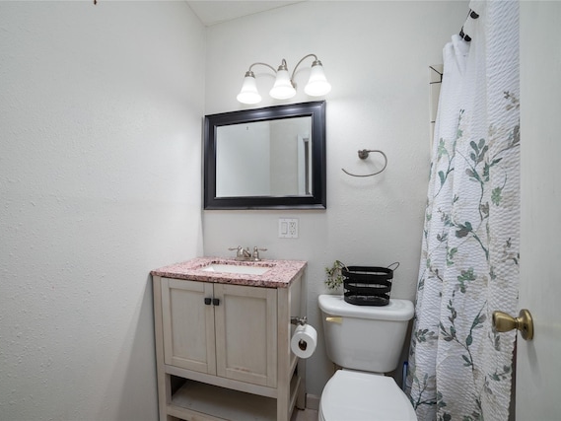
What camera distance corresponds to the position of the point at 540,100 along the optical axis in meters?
0.49

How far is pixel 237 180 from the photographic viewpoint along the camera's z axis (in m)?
1.59

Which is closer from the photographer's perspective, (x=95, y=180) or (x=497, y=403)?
(x=497, y=403)

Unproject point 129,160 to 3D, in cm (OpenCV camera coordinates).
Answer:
(-67, -22, 105)

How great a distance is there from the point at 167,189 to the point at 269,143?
26.6 inches

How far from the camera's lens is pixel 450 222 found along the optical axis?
1.07m

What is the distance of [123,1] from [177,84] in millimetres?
405

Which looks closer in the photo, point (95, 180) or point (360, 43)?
point (95, 180)

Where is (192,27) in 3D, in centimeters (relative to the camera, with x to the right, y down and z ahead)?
(-56, -116, 152)

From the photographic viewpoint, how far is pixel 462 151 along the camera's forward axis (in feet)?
3.39

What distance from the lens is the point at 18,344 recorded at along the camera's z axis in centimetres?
67

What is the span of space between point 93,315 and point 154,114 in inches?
36.7

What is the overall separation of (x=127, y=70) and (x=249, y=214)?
3.11 ft

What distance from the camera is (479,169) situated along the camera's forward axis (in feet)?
3.19

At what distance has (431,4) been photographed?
4.33 ft

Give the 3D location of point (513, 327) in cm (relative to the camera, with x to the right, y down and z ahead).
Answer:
(46, 23, 51)

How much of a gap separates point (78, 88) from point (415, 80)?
155 cm

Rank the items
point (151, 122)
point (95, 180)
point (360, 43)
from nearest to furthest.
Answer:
point (95, 180) → point (151, 122) → point (360, 43)

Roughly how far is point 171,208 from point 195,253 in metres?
0.36

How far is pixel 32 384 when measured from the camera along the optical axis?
705mm

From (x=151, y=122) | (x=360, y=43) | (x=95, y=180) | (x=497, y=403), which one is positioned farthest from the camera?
(x=360, y=43)

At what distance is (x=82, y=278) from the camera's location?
2.80ft

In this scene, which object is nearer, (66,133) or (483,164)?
(66,133)
